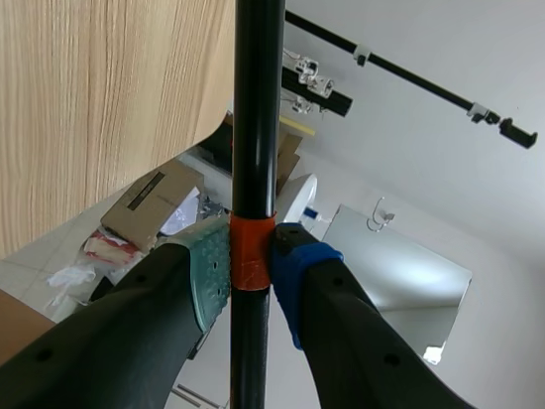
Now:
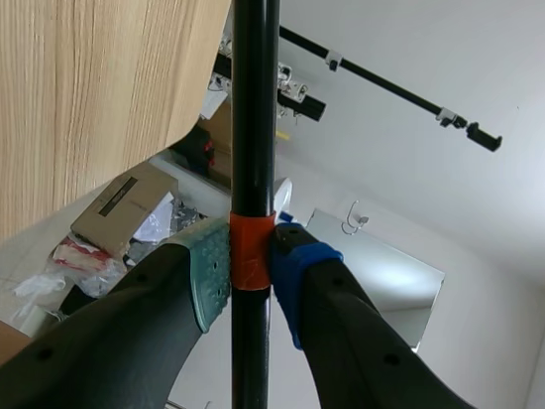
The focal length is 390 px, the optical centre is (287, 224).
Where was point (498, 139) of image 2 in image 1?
[533, 135]
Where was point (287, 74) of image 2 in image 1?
[314, 70]
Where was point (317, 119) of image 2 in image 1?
[343, 115]
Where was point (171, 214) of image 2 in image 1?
[197, 209]
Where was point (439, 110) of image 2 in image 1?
[470, 106]
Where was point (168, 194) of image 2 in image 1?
[195, 188]
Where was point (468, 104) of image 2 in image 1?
[500, 100]
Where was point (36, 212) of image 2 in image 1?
[69, 210]
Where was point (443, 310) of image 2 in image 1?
[471, 310]
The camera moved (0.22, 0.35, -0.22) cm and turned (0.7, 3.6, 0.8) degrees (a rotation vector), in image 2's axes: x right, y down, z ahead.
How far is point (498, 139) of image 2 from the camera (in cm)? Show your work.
Same point in image 1: (533, 135)
Lens distortion: small
Without the rotation = (533, 135) rotated by (-0.7, -3.6, -0.8) degrees = (498, 140)
Parallax in y = 140 − 139 = 1 px, too small to triangulate
Estimated depth ≈ 86.2 cm
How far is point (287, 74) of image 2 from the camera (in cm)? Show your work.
Same point in image 1: (314, 70)
Lens distortion: small
Without the rotation = (314, 70) rotated by (-0.7, -3.6, -0.8) degrees = (287, 76)
Parallax in y = 76 − 74 = 2 px, too small to triangulate
Estimated depth ≈ 155.2 cm
